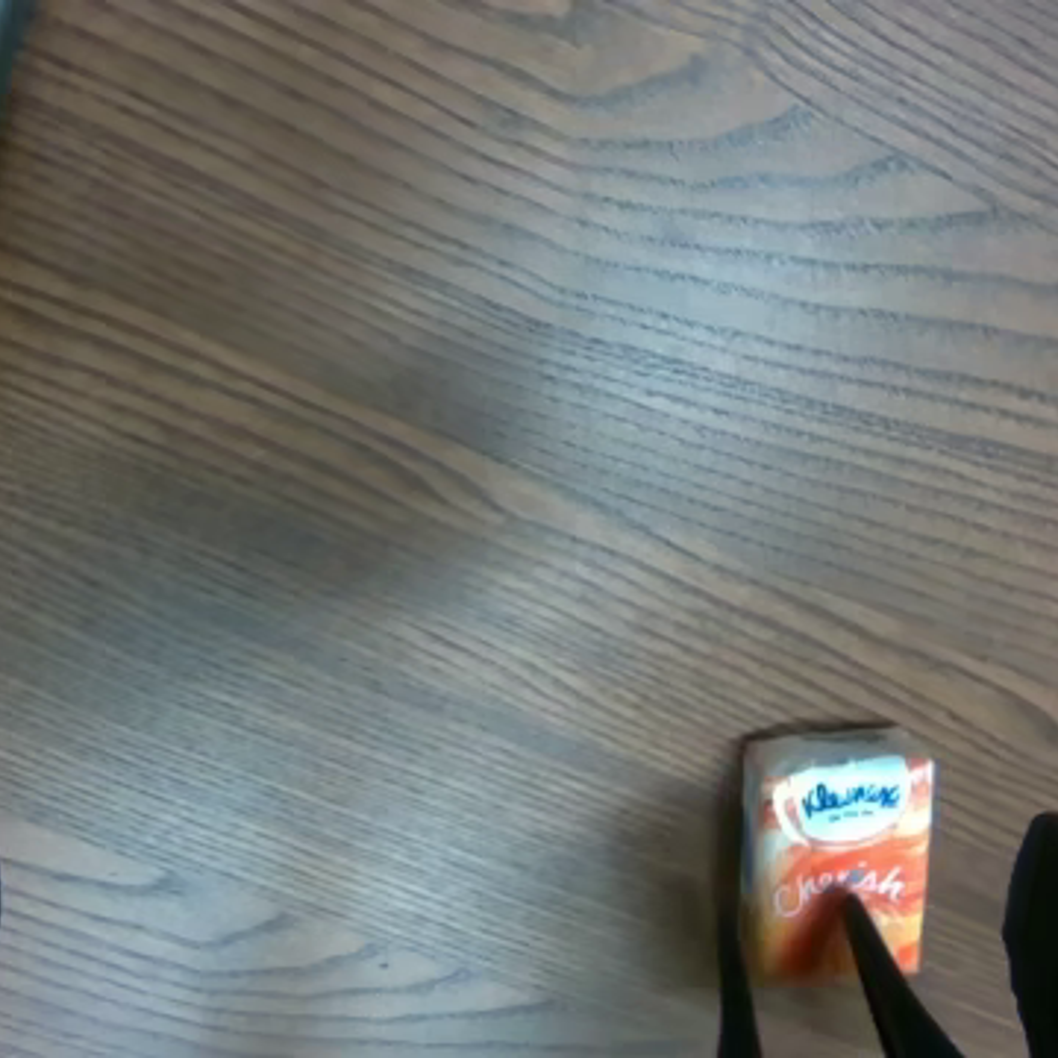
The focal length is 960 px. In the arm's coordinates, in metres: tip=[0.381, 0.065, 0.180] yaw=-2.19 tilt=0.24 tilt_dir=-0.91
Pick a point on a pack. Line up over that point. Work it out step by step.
Pack: pixel (833, 839)
Going straight down, the gripper lands at: (437, 505)
Offset right in the image ~ 0.116 m
Offset up in the image ~ -0.096 m
Image right, in the arm's axes = (cos(yaw), sin(yaw)) = (cos(-2.19), sin(-2.19)) = (-0.580, -0.814)
Image up, in the arm's axes = (-sin(yaw), cos(yaw)) = (0.814, -0.580)
Move = offset right * image right + offset up * image up = 0.116 * (-0.580, -0.814) + (-0.096) * (0.814, -0.580) = (-0.145, -0.039) m
Goal = tip + move = (0.381, 0.065) + (-0.145, -0.039) = (0.236, 0.026) m
Distance to move = sqrt((-0.145)**2 + (-0.039)**2) = 0.150 m
Lined up to begin with (within 0.02 m)? 0.150 >= 0.02, so no
